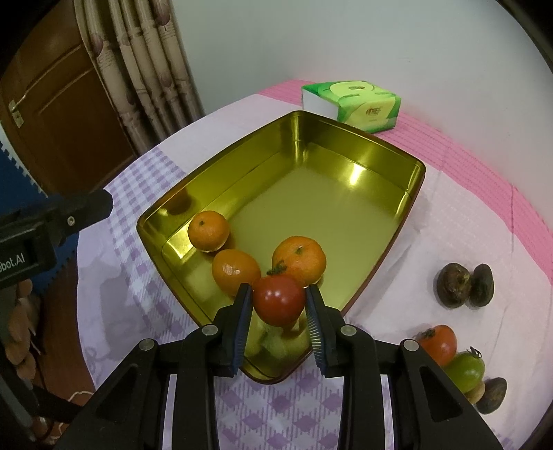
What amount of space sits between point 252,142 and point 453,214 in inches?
9.92

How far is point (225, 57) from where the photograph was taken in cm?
55.6

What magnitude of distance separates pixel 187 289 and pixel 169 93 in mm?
1027

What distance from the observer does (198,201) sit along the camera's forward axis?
211mm

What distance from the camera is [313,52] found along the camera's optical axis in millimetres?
366

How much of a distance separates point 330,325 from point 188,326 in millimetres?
131

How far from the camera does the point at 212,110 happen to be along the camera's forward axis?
89.5 cm

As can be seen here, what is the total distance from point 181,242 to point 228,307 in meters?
0.134

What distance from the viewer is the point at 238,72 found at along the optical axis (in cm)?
58.6

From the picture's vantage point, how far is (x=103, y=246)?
0.715 ft

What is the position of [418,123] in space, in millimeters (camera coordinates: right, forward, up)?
(272, 301, 215)

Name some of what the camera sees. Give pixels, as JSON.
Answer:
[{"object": "gold tin", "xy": [408, 204]}]

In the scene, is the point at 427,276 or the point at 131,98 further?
the point at 131,98

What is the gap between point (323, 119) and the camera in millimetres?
226

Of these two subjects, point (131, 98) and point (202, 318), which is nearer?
point (202, 318)

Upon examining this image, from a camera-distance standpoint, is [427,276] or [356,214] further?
[356,214]

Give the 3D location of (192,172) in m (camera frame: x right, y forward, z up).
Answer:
(-0.081, 0.187, 0.060)

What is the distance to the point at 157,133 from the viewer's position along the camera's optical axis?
33.25 inches
